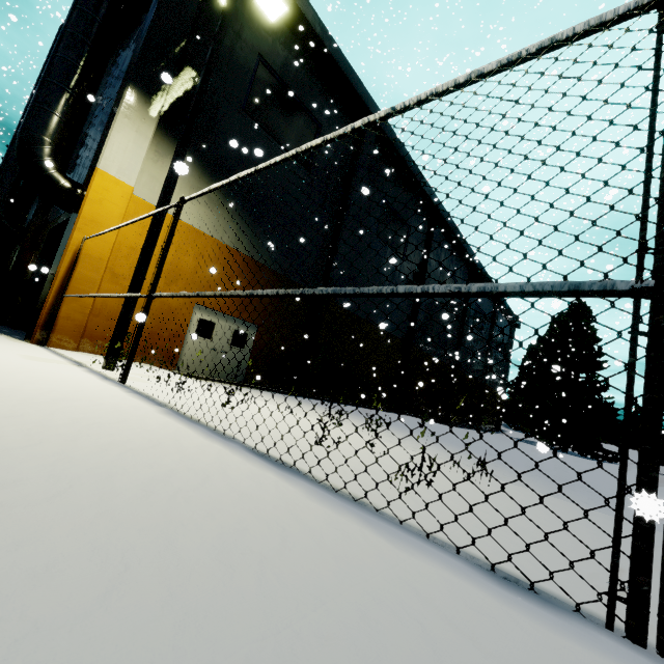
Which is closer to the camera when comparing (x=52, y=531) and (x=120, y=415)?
(x=52, y=531)

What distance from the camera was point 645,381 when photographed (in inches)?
53.9

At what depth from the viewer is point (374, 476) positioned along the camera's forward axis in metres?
2.77

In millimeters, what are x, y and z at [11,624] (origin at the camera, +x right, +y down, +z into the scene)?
(-682, 622, 708)

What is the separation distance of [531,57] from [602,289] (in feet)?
5.36

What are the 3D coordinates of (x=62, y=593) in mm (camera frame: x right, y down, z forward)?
(-678, 660, 836)

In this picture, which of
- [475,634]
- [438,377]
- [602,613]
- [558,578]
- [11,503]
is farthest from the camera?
[438,377]

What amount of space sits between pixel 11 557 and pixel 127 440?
1.40m

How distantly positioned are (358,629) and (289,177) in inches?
632

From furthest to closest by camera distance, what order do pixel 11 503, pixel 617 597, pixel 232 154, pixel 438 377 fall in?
pixel 438 377, pixel 232 154, pixel 617 597, pixel 11 503

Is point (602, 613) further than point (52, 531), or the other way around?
point (602, 613)

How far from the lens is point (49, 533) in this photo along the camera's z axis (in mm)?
1059

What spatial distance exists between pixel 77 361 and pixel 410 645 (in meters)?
7.65

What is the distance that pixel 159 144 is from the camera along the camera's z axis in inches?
420

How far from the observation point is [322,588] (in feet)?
3.59

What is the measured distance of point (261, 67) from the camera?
13500 millimetres

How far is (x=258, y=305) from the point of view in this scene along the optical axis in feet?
46.2

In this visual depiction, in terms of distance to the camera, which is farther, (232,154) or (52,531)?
(232,154)

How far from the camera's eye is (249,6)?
12.7m

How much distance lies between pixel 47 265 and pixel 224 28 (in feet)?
41.6

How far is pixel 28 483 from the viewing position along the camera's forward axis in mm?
1345

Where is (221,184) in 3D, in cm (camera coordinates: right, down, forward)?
(-150, -201, 451)

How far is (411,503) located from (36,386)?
144 inches
